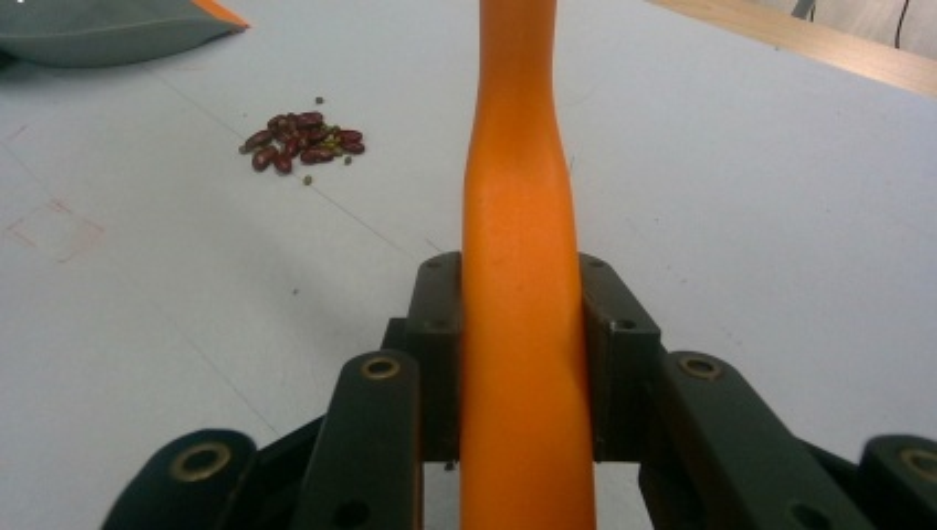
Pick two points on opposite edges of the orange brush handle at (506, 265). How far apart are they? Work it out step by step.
Physical span ≈ 2.1 cm
Endpoints: (464, 267), (576, 263)
Span in pixels = √((576 − 464)² + (267 − 263)²) = 112 px
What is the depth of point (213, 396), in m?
0.19
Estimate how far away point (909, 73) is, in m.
0.35
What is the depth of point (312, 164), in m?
0.26
